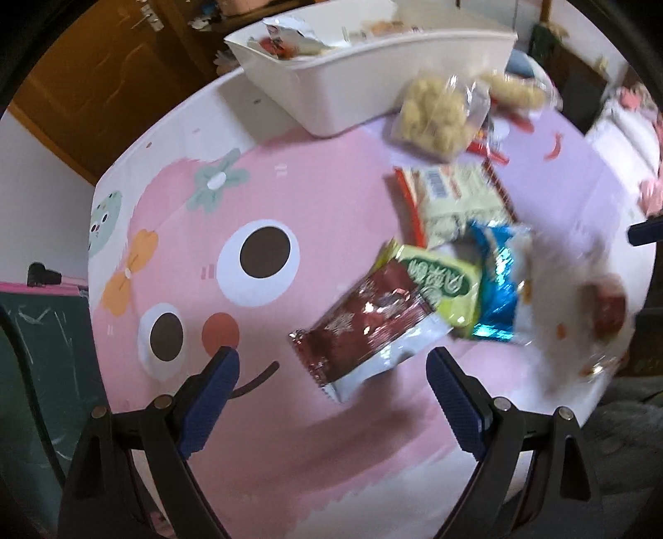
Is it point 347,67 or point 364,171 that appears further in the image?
point 364,171

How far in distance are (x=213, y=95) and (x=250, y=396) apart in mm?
419

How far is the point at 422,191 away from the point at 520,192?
98 millimetres

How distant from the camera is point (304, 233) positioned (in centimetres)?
18.3

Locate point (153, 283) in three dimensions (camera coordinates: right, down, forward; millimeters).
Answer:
(-167, 2, 199)

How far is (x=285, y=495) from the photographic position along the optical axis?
0.423 feet

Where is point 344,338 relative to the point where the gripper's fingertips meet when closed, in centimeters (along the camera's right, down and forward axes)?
(0.8, -0.4, 0.5)

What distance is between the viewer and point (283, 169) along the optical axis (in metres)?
0.21

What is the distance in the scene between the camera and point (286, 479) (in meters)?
0.13

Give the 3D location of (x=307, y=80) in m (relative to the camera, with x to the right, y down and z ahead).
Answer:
(-0.016, -0.144, 0.141)

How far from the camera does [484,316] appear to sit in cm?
13.0

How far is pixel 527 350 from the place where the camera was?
0.426 feet

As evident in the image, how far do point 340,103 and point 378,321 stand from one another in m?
0.17

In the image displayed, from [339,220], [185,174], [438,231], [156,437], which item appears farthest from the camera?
[185,174]

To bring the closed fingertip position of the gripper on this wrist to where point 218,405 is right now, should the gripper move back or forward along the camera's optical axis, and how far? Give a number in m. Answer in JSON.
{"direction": "back", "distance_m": 0.046}

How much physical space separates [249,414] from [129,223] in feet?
0.87

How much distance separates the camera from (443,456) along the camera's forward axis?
0.12 m

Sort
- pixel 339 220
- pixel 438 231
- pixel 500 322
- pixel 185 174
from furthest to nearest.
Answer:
1. pixel 185 174
2. pixel 339 220
3. pixel 438 231
4. pixel 500 322

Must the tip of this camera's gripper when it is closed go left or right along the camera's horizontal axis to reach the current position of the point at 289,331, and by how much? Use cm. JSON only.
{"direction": "left", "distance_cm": 2.6}

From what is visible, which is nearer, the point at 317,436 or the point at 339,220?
the point at 317,436

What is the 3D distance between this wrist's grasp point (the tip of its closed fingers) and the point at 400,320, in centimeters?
4.1

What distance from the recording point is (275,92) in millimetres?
208

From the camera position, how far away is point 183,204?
0.725ft

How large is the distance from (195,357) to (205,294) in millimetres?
50

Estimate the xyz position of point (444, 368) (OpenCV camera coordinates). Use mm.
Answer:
(47, 36, 93)

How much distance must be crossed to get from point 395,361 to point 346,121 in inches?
7.74
